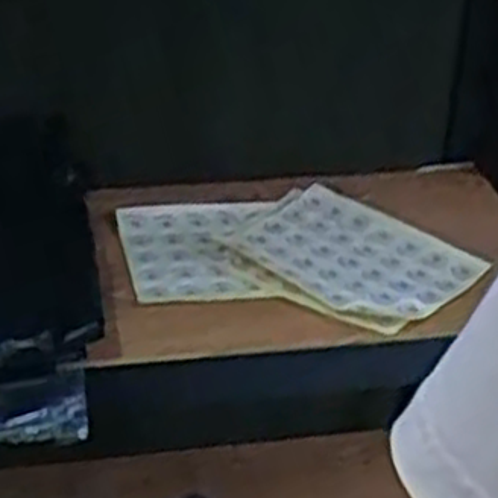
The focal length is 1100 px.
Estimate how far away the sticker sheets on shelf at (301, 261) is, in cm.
100.8
